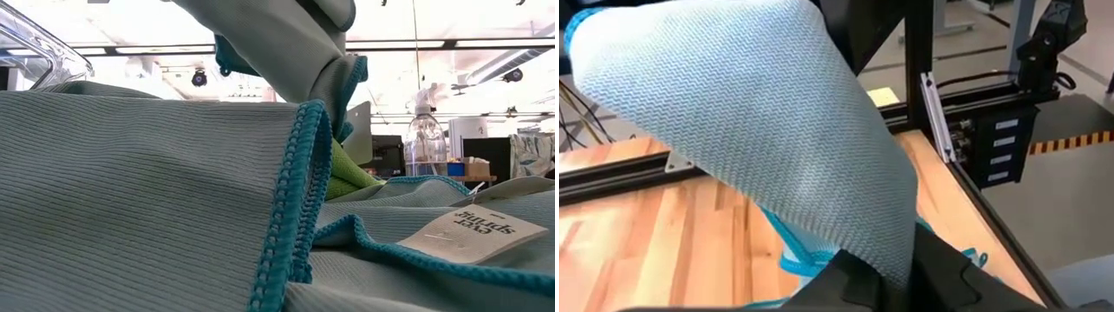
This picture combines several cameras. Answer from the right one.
1. What depth would a depth sensor at the camera report for the blue towel at 881,247 in cm? Round it.
The blue towel at 881,247 has a depth from the camera of 8 cm.
2. Is the point at 1088,250 less than 300 cm out from the lens? (Y/N)
Y.
3. Measure the point at 684,93 to the blue towel at 881,247, straight line. Measure in cm. Round it.
The distance separating the point at 684,93 and the blue towel at 881,247 is roughly 5 cm.
4. Which object lies further away from the lens, the point at 950,183 or the point at 684,93?
Measured from the camera, the farther of the point at 950,183 and the point at 684,93 is the point at 950,183.
5. how far away is the point at 789,172 from the point at 950,183
Measure in cm. Round it.
The Euclidean distance from the point at 950,183 to the point at 789,172 measures 50 cm.
6. How far would I have to move to get from the point at 803,50 to the point at 1069,147 in a straight line in cm? Round it.
From the point at 803,50 to the point at 1069,147 it is 212 cm.
7. distance camera the point at 789,172
Measure in cm. Round it.
From the lens, the point at 789,172 is about 7 cm away.
8. From the camera, how far is the point at 1069,147 in cm? Round it.
The point at 1069,147 sits 181 cm from the camera.
